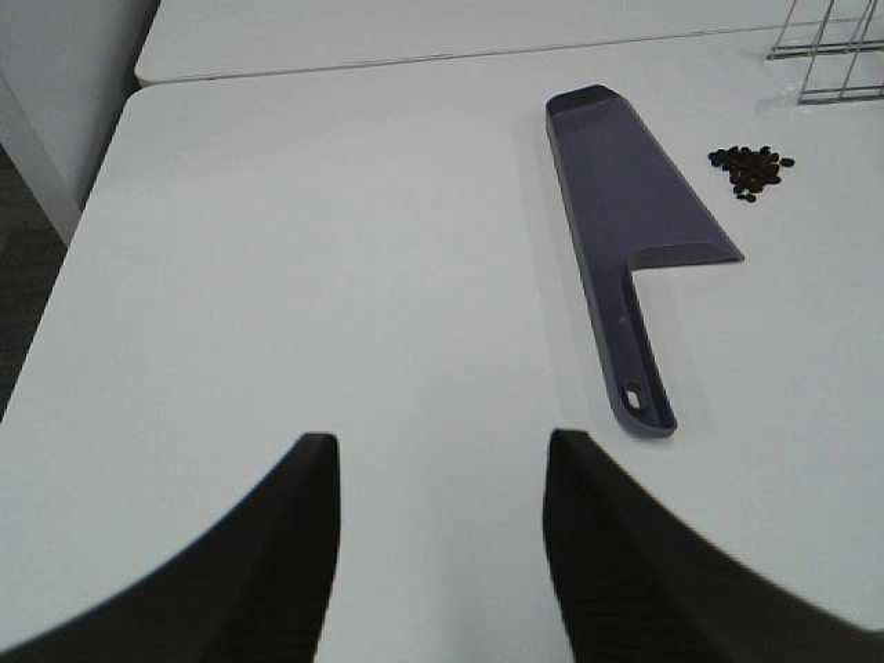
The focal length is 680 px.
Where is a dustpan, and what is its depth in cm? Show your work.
Position in the image: (629, 207)
Opposite edges: (580, 272), (728, 238)
Size in the image = sqrt((728 - 580)^2 + (272 - 238)^2) = 152 px
True size ≈ 11.6 cm
Depth = focal length * true size / size in the image = 680 * 11.6 / 152 = 51.9 cm
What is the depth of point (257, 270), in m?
0.513
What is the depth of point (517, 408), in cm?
42.2
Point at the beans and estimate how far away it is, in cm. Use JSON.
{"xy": [749, 169], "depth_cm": 55.9}
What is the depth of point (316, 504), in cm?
10.0
